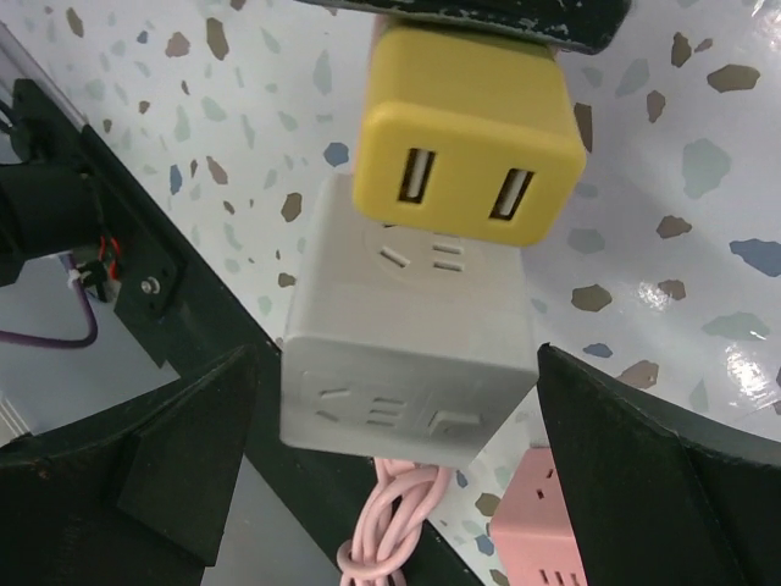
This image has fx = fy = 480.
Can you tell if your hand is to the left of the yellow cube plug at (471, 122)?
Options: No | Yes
Yes
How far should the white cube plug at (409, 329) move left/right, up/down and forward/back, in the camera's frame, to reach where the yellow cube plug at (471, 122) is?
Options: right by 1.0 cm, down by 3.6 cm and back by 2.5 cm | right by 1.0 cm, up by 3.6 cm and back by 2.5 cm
right by 1.0 cm, up by 3.6 cm and back by 2.5 cm
